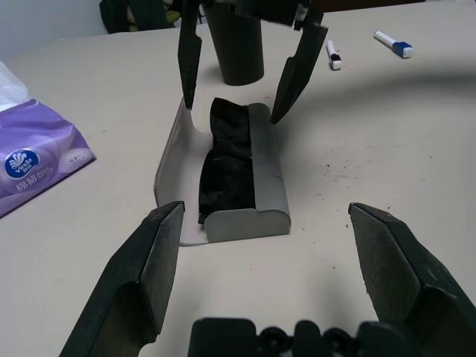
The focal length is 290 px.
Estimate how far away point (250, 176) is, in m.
0.208
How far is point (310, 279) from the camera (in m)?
0.168
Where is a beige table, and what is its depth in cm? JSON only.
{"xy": [387, 142], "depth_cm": 25.0}
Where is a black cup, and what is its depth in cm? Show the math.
Location: (236, 45)
Edge pixels: (215, 48), (261, 35)
Size in pixels = sqrt((261 - 215)^2 + (48 - 35)^2) = 48 px
True size ≈ 6.1 cm
Distance from the camera = focal length * true size / size in pixels = 290 * 6.1 / 48 = 36.9 cm
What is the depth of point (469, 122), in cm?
25.1
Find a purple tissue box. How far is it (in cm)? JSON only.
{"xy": [33, 161], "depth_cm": 26.3}
